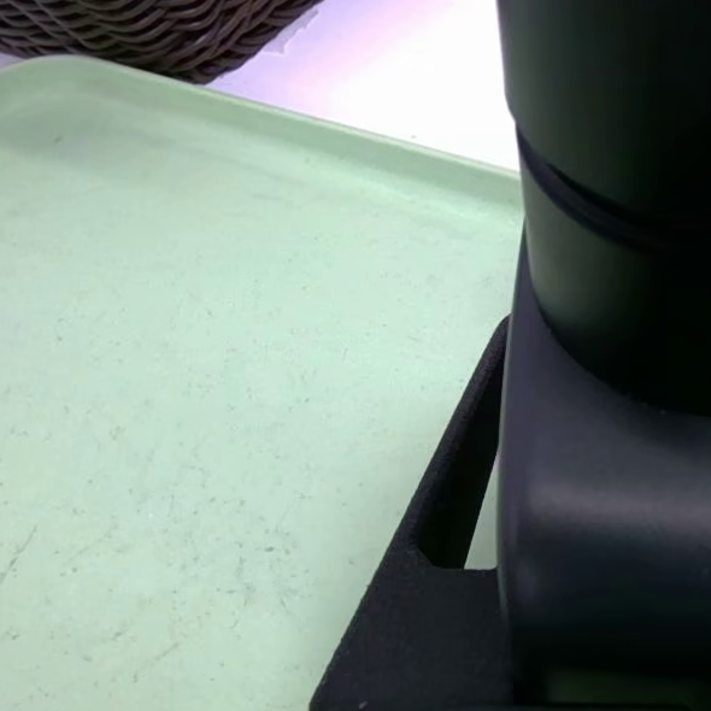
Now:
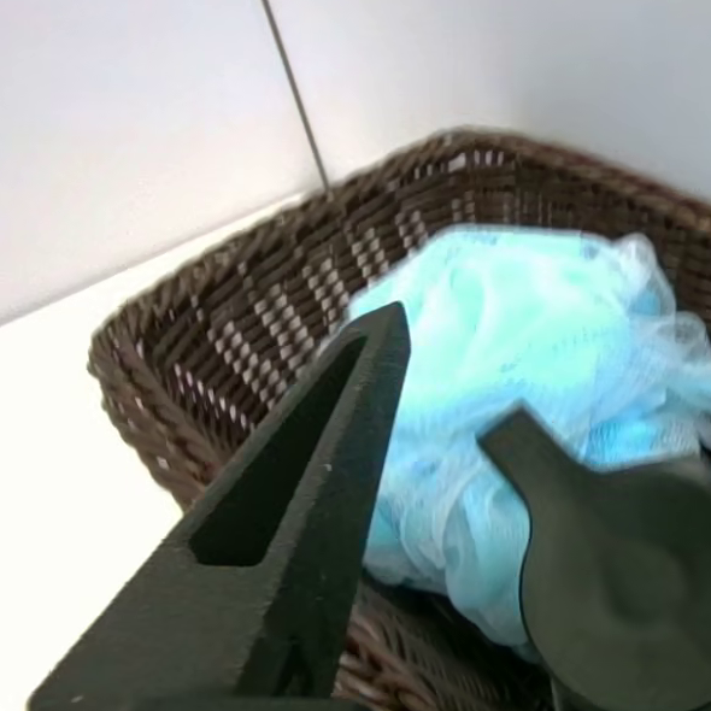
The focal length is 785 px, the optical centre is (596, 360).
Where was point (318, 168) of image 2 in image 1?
out of view
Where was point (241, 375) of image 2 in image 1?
out of view
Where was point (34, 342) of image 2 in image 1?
out of view
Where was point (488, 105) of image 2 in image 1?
out of view
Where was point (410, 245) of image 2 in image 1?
out of view
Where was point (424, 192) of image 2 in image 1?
out of view
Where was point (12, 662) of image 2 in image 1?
out of view
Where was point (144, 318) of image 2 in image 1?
out of view
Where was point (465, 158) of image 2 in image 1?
out of view
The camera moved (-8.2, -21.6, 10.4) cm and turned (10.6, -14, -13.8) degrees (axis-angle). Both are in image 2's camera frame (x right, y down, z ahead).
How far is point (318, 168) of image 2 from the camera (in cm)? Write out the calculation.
Match in image 1: out of view, so can't triangulate
Depth ≈ 57.0 cm
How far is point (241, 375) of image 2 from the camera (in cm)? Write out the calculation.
Match in image 1: out of view, so can't triangulate
Depth ≈ 31.3 cm
